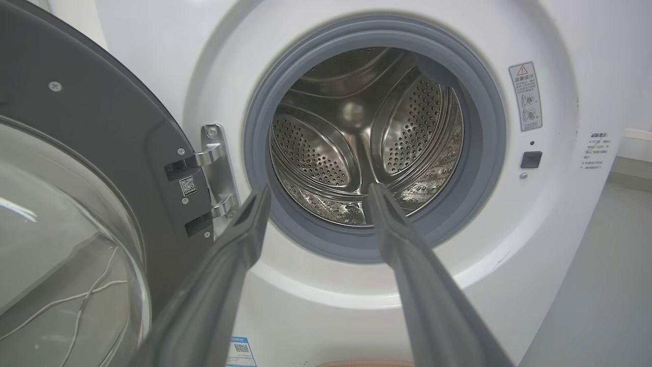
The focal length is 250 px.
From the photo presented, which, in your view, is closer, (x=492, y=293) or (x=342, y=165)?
(x=492, y=293)

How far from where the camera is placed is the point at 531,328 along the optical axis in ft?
1.419

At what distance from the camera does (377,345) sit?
0.468 meters

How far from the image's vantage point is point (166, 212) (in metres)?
0.275

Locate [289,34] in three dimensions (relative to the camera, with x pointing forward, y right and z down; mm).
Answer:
(278, -40, -160)

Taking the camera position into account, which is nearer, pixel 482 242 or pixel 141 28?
pixel 141 28

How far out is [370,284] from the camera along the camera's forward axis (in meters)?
0.428

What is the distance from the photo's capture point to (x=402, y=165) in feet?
2.488

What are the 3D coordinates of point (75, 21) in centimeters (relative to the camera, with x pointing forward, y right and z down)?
(26.5, -28.0, -17.6)

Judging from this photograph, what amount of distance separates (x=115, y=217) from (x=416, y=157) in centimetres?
70.4

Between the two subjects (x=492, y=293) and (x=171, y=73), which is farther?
(x=492, y=293)

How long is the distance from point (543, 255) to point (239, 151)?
463mm

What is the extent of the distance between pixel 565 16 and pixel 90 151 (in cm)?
46.6

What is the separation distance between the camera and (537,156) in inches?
12.50

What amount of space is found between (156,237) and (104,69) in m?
0.169

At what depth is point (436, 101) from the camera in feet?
2.231

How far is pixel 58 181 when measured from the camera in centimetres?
16.5

